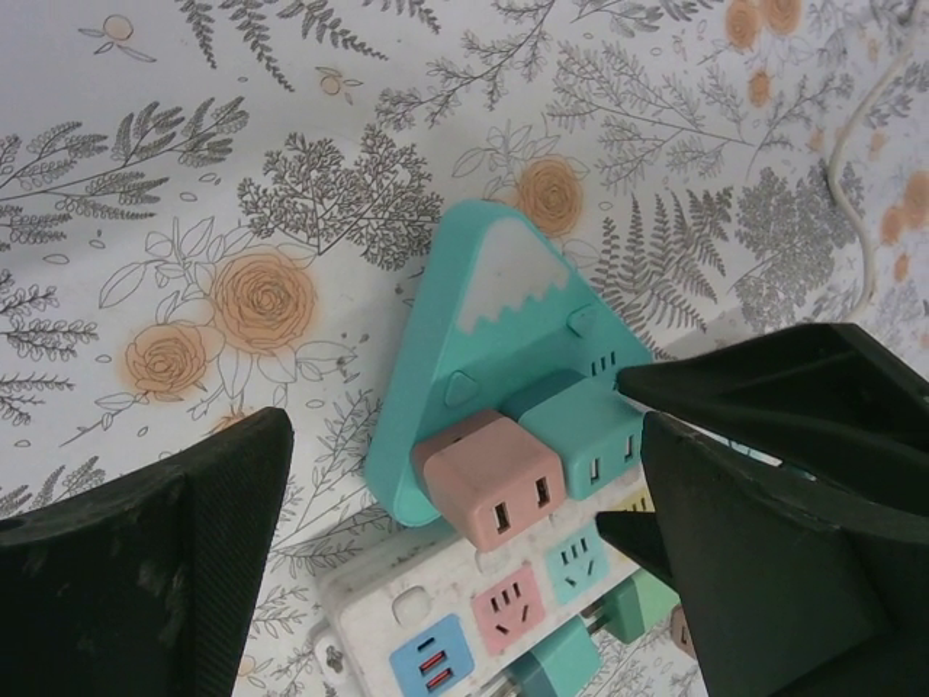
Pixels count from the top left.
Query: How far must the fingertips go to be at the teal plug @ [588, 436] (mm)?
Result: 79
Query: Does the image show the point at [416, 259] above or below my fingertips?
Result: above
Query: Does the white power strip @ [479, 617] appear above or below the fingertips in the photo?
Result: below
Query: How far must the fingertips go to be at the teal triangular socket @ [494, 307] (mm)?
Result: 85
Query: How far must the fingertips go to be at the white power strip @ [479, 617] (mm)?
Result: 150
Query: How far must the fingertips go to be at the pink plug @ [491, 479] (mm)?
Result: 54
